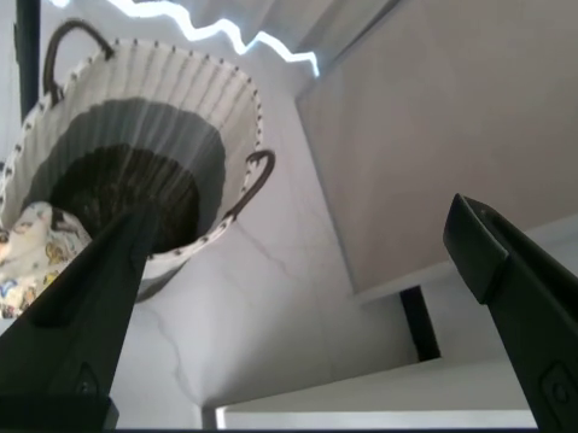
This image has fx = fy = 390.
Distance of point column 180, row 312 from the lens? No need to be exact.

roughly 951 mm

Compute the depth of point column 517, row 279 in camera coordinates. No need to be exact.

roughly 146 mm

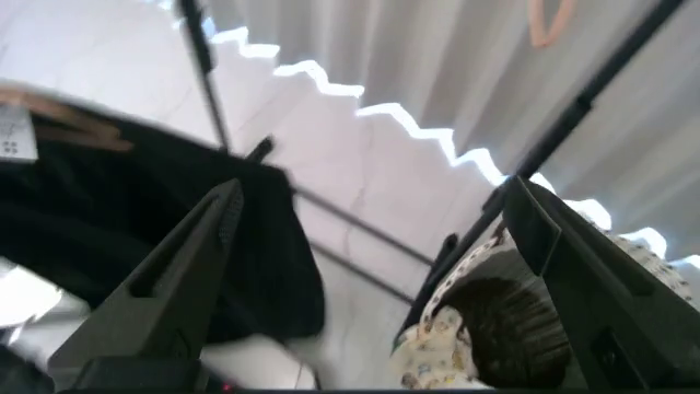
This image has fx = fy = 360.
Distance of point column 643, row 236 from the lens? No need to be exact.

roughly 1193 mm

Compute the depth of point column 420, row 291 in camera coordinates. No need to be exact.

roughly 1042 mm

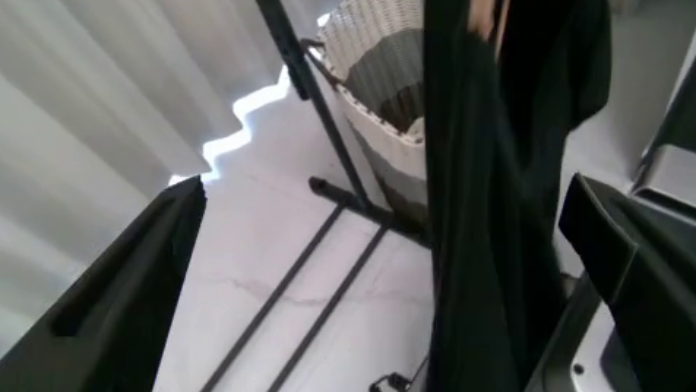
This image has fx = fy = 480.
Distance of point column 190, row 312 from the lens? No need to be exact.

roughly 1200 mm

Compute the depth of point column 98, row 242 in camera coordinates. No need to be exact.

roughly 1302 mm

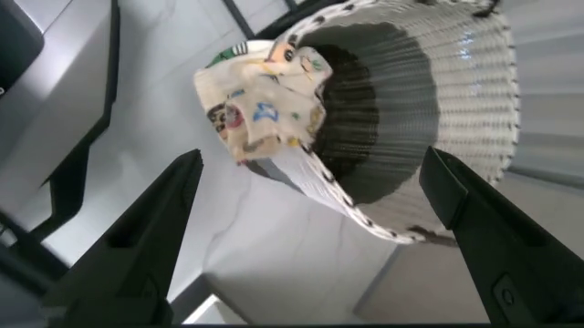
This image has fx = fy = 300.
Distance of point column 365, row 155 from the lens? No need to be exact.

roughly 738 mm

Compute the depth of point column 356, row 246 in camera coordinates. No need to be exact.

roughly 1003 mm

